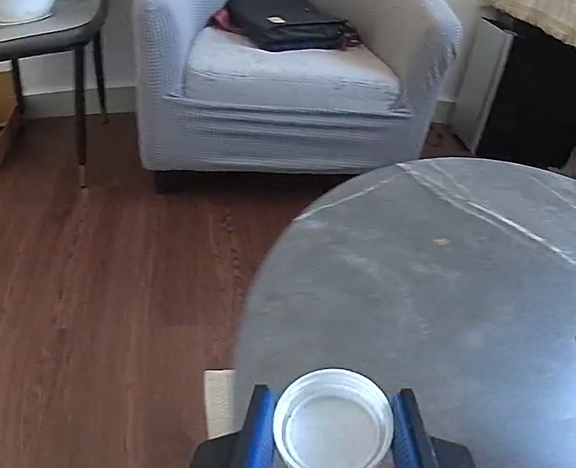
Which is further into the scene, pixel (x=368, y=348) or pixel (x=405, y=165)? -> pixel (x=405, y=165)
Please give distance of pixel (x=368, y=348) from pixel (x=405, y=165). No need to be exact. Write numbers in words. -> nineteen centimetres
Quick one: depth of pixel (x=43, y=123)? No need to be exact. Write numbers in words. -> one hundred fifty-two centimetres
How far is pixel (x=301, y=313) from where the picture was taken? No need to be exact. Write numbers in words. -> twenty-four centimetres
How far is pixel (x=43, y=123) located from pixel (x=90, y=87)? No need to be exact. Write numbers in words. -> twenty-one centimetres
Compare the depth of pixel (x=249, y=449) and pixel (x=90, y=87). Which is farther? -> pixel (x=90, y=87)
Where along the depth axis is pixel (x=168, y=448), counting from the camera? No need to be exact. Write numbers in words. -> sixty-eight centimetres
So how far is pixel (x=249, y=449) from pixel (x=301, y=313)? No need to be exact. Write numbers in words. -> fifteen centimetres
